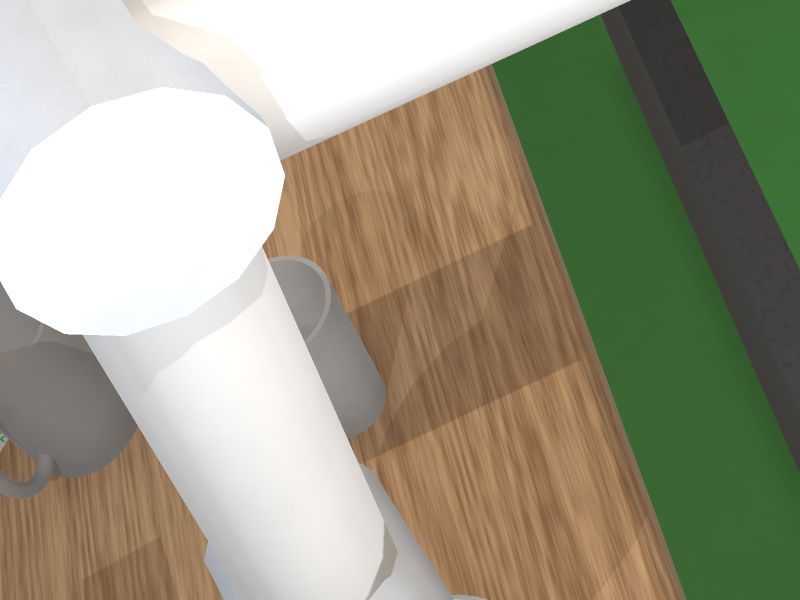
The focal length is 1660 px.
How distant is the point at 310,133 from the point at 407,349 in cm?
50.1

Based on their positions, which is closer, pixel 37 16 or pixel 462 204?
pixel 37 16

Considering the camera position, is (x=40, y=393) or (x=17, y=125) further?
(x=40, y=393)

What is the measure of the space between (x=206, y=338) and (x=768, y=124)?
1655 mm

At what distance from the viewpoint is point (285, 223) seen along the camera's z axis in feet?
3.486

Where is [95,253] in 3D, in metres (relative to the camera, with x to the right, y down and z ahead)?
(-0.084, -0.013, 0.461)

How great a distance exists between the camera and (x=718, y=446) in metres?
1.865

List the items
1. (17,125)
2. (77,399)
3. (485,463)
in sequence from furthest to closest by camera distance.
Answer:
(77,399) > (485,463) > (17,125)

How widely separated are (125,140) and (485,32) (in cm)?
10.5

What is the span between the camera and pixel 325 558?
630 millimetres

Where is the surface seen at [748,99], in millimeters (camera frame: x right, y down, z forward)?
(442, -254, 2110)

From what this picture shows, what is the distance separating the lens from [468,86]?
1.066 m

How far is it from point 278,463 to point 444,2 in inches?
7.61

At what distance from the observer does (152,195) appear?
18.01 inches

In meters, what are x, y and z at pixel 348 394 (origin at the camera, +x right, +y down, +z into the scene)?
(-0.028, 0.052, 0.919)

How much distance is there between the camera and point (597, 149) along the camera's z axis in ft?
7.085

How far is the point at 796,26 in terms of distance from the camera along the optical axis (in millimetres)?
2144

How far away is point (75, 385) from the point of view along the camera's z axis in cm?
96.5

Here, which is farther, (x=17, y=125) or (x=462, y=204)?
(x=462, y=204)

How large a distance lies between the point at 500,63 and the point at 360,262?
133.1 cm

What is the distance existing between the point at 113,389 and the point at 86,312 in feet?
1.745

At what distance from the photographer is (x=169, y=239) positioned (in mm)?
471

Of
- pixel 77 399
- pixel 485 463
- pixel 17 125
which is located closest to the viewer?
pixel 17 125
